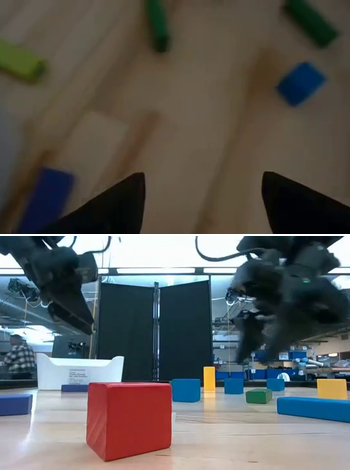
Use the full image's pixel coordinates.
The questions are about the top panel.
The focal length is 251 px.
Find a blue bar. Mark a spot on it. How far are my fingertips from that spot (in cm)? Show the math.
Where the fingertips would meet: at (205, 185), depth ≈ 11.0 cm
Blue bar: at (45, 200), depth ≈ 19.2 cm
Forward = object depth - fingertip depth = 19.2 - 11.0 = 8.2 cm
Right of the fingertips ≈ -11.6 cm
Down from the fingertips ≈ 2.7 cm
Distance = sqrt(forward^2 + right^2 + down^2) = sqrt(8.2^2 + (-11.6)^2 + 2.7^2) = 14.5 cm
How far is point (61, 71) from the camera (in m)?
0.242
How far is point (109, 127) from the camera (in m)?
0.231
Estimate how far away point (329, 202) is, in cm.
7.5
